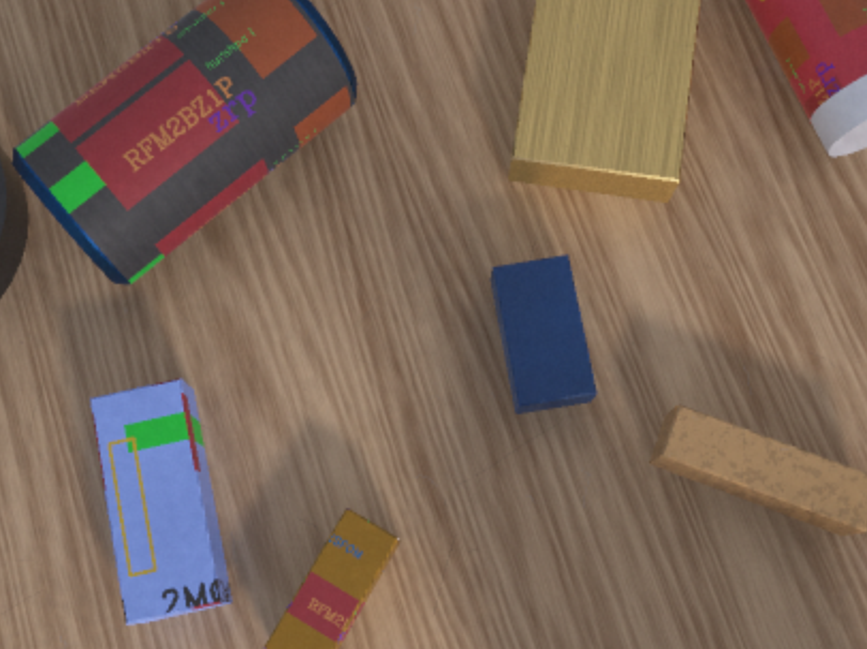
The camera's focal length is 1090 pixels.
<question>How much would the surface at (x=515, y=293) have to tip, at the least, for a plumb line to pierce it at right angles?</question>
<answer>0 deg</answer>
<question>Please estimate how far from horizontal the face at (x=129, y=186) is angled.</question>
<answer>33 deg</answer>
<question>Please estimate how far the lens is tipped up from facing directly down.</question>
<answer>14 deg</answer>
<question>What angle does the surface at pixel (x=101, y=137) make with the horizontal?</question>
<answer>2 deg</answer>
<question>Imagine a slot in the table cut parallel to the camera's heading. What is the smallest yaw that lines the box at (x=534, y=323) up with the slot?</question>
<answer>9 deg</answer>
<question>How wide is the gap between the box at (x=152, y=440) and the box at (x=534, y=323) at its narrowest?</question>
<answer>12.1 centimeters</answer>
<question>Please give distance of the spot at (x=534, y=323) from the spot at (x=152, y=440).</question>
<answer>15.0 centimeters</answer>
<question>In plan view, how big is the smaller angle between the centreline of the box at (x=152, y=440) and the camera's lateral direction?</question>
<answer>77 deg</answer>
